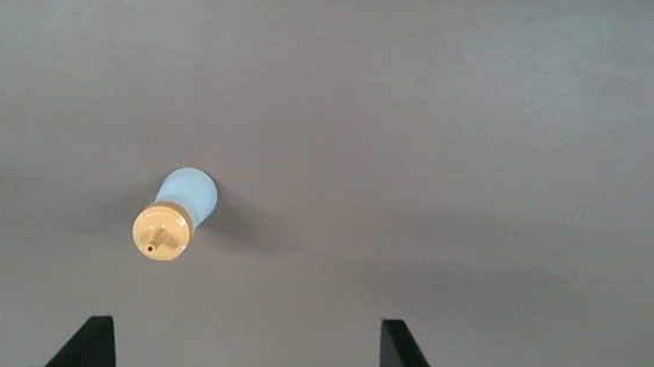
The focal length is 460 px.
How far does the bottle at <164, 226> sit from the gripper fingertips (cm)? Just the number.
27.0
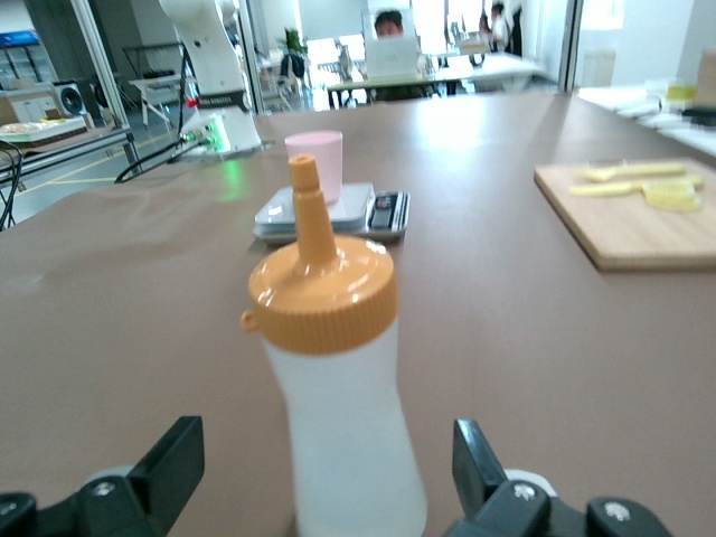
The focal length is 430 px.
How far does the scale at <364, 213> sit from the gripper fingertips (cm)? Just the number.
41.4
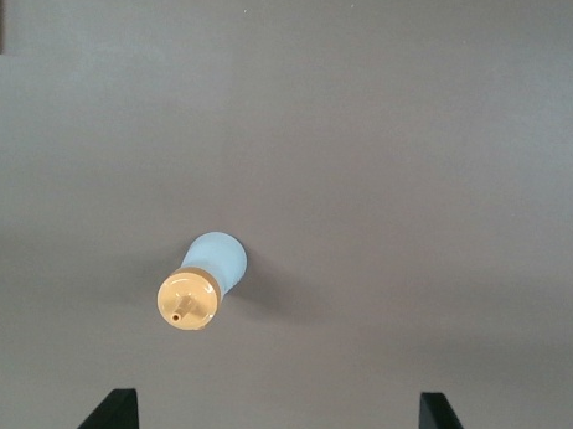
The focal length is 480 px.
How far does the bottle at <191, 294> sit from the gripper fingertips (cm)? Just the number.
27.0
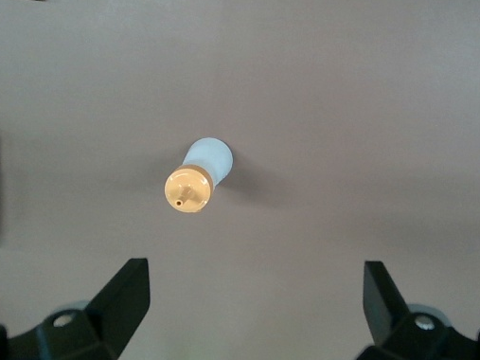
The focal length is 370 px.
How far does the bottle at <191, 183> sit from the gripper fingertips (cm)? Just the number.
26.9
